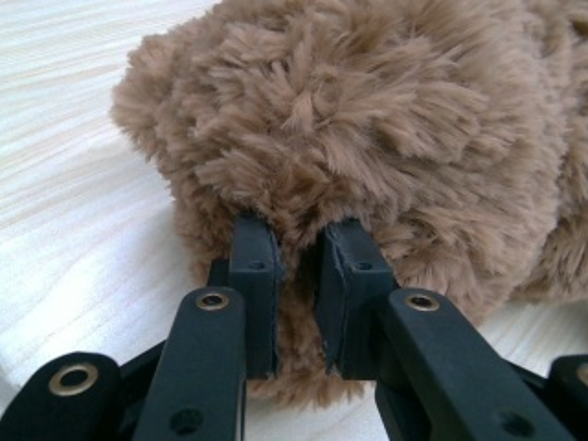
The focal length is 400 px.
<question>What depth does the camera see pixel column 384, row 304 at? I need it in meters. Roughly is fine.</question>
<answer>0.08 m</answer>
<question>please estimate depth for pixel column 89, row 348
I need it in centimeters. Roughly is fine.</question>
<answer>15 cm</answer>
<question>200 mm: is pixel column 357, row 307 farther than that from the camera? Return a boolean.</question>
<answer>false</answer>
